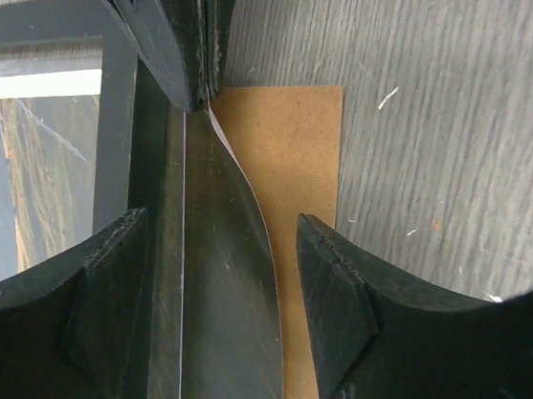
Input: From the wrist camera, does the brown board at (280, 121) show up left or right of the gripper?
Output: right
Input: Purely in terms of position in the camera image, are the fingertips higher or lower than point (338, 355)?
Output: higher
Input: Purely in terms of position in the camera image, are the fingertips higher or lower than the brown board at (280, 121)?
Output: lower
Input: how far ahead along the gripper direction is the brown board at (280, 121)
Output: 4.0 centimeters
